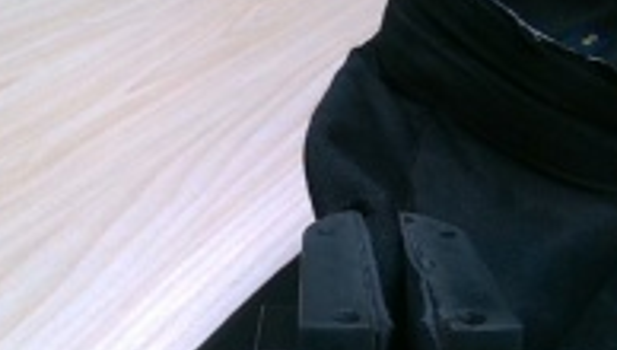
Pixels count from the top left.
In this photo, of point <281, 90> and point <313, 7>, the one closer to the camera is point <281, 90>.
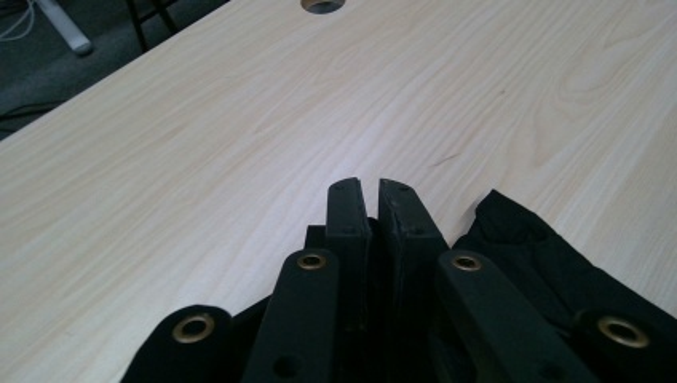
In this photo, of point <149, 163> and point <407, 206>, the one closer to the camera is point <407, 206>.
